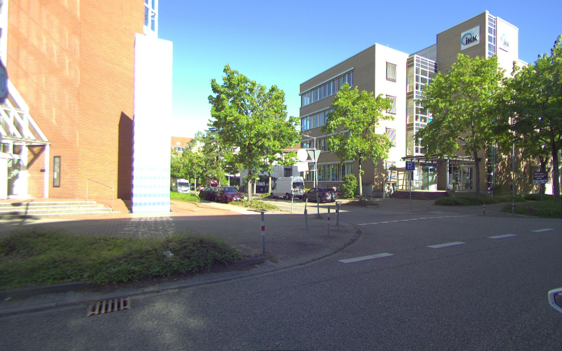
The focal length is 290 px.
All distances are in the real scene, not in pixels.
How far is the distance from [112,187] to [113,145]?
2.51 meters

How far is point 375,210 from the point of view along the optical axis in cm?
1687

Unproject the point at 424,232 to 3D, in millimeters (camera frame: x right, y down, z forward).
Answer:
(4571, 1700, 9328)

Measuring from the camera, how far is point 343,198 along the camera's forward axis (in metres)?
28.4

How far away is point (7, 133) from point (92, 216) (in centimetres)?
822

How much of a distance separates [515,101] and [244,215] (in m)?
17.1

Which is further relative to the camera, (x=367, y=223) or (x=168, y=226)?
(x=367, y=223)

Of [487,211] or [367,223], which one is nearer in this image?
[367,223]

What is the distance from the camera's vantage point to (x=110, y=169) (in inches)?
706

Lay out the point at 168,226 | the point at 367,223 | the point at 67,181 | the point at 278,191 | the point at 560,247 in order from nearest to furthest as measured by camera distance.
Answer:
the point at 560,247
the point at 168,226
the point at 367,223
the point at 67,181
the point at 278,191

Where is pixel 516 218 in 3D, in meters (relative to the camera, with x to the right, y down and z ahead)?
(10.72, 1.82, 13.25)

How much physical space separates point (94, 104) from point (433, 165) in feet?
112

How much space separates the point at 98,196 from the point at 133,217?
6074mm

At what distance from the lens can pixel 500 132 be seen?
22907mm

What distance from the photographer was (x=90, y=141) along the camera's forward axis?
54.5 feet

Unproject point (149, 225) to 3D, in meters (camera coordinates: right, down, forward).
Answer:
(-4.28, 1.48, 9.20)

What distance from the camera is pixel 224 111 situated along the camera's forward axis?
1909 centimetres

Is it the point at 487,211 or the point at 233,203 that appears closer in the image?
the point at 487,211

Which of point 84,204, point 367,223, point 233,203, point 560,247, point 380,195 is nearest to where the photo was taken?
point 560,247

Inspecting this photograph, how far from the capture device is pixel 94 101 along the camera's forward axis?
1683cm

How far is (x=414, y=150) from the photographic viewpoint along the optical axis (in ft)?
114

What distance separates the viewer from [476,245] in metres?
7.16

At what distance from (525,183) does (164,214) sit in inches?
1760
